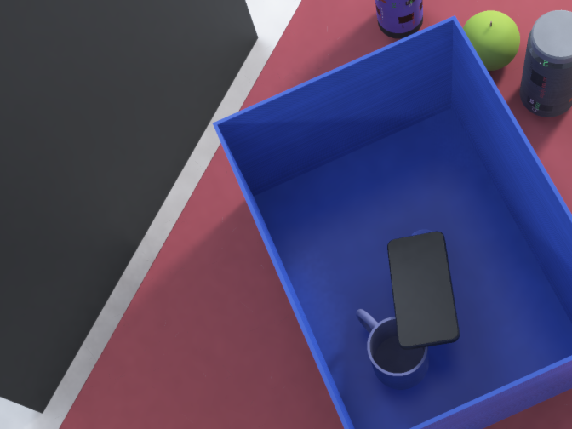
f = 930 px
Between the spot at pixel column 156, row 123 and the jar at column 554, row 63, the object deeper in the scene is the spot at pixel column 156, row 123.
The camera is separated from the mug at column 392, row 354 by 114.0 cm.
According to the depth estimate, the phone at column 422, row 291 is 107.2 cm from the camera.
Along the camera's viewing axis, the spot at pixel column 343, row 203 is 122.5 cm out.
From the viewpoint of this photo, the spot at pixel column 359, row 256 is 119.6 cm away.
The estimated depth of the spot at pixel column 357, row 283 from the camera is 118.4 cm.
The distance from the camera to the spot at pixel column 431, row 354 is 113.7 cm.
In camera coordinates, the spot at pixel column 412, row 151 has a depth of 123.6 cm.
